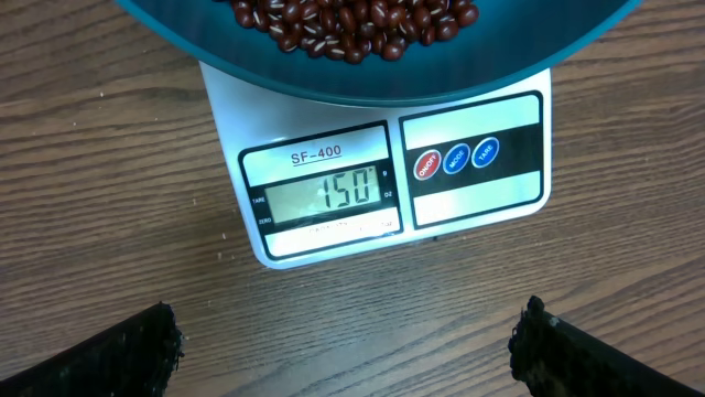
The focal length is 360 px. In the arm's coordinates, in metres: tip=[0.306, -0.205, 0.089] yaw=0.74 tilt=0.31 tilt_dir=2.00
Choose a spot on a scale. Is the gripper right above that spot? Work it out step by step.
Scale: pixel (329, 238)
Spot straight below the gripper: (336, 239)
Error right in the image ~ -0.004 m
Error up in the image ~ 0.001 m
Image right, in the arm's axes = (cos(yaw), sin(yaw)) = (cos(0.74), sin(0.74)) = (0.738, 0.674)
Image up, in the arm's axes = (-sin(yaw), cos(yaw)) = (-0.674, 0.738)
Move = error right * image right + error up * image up = -0.004 * (0.738, 0.674) + 0.001 * (-0.674, 0.738) = (-0.004, -0.002) m
Goal = tip + move = (0.306, -0.205) + (-0.004, -0.002) = (0.302, -0.207) m
Length of the move = sqrt((-0.004)**2 + (-0.002)**2) = 0.004 m
Lined up (within 0.02 m)? 0.004 < 0.02, so yes
